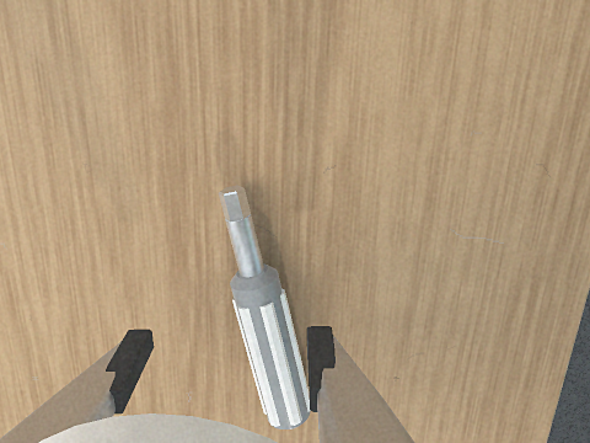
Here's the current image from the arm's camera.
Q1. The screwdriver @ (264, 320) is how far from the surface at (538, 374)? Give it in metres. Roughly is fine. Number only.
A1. 0.12

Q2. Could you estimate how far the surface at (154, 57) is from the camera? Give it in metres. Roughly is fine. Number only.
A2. 0.17

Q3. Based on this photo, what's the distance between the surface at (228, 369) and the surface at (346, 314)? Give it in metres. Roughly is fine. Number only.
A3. 0.05

